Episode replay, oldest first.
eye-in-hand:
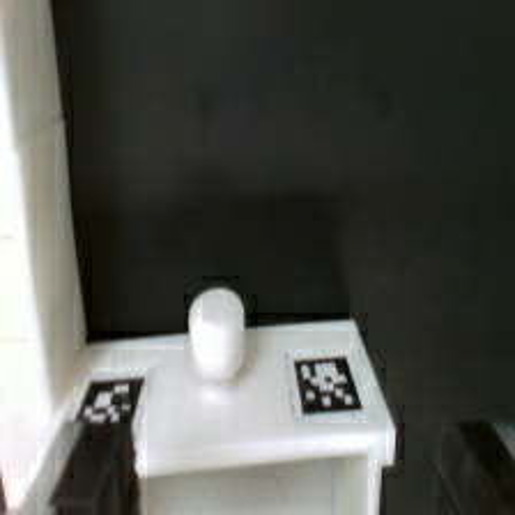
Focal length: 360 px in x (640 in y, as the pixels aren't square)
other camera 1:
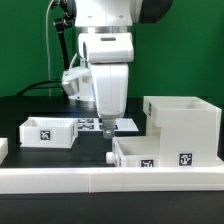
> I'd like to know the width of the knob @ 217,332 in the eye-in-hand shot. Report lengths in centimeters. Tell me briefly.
Maybe 1.8 cm.
